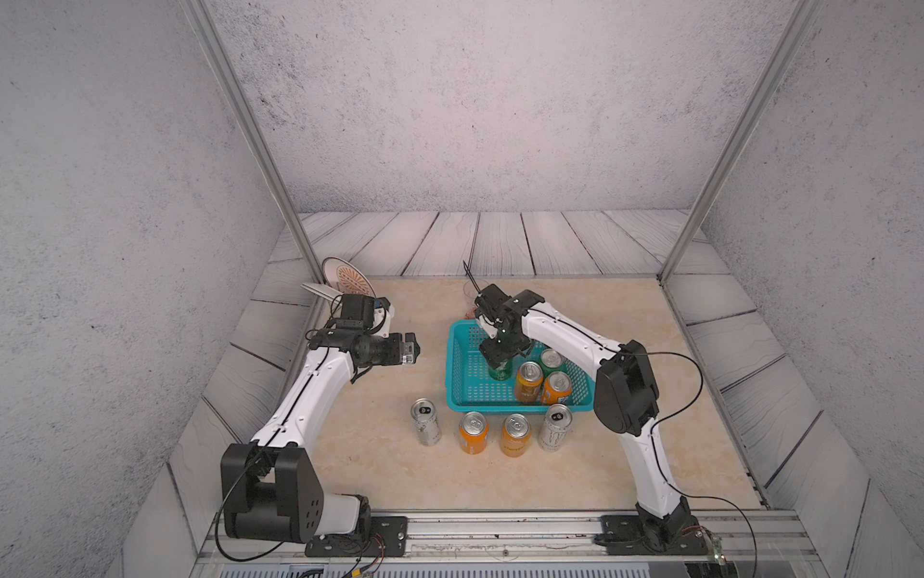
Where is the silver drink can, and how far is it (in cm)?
(423, 411), 77.8 cm
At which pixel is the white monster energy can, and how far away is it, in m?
(556, 425), 0.762 m
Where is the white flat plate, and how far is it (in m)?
(321, 292), 0.920 m
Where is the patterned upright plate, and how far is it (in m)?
(339, 274), 1.059 m
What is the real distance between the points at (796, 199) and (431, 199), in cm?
84.7
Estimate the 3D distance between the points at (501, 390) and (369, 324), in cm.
43.5
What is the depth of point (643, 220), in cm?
110.4
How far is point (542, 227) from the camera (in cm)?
111.5
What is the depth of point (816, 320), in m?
0.722
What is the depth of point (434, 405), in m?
0.801
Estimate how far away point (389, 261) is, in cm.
122.5
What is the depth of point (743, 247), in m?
0.916
